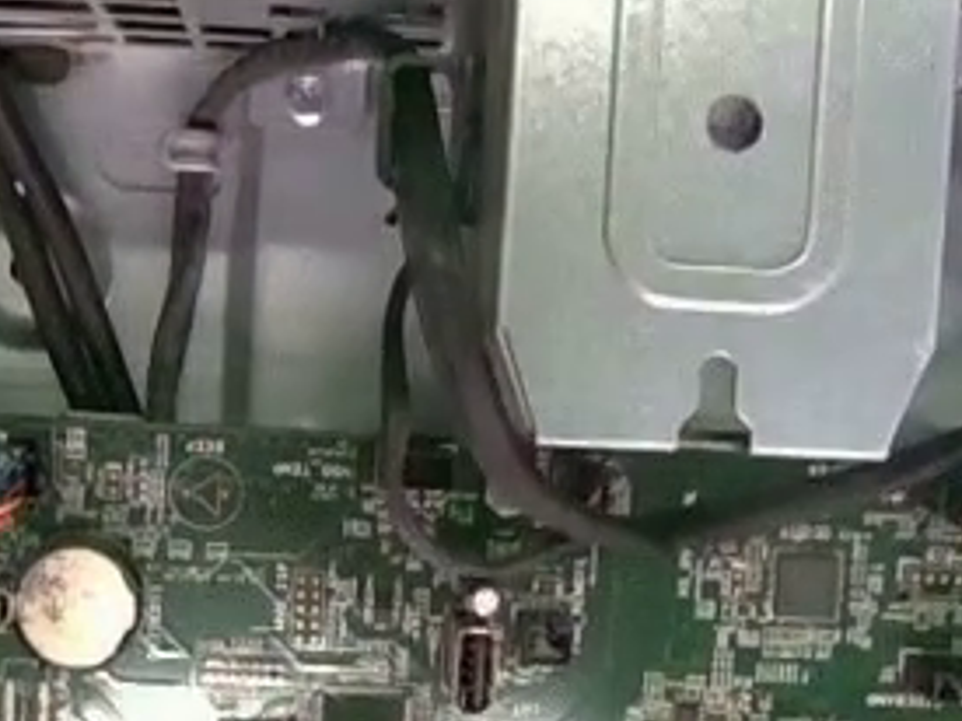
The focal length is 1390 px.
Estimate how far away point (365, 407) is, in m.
0.247
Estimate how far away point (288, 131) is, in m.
0.244
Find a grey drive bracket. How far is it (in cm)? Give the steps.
Location: (725, 85)
Edges: (513, 27), (953, 53)
Size in pixels = sqrt((953 - 513)**2 + (53 - 27)**2) = 441 px
Physical size ~ 4.8 cm
Distance from the camera = focal length * physical size / size in pixels = 1390 * 4.8 / 441 = 15.1 cm
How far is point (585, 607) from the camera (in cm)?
23.7
